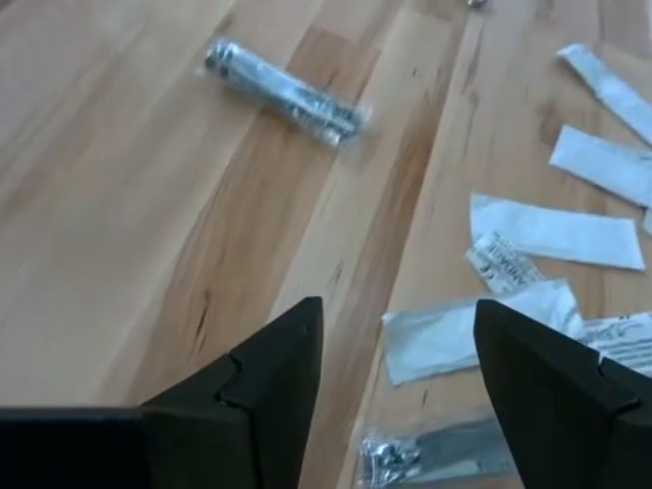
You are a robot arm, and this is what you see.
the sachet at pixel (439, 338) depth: 17.6 cm
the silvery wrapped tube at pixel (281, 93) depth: 21.4 cm
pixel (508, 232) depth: 20.6 cm
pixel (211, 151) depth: 20.6 cm
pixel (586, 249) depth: 20.7 cm
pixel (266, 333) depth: 8.5 cm
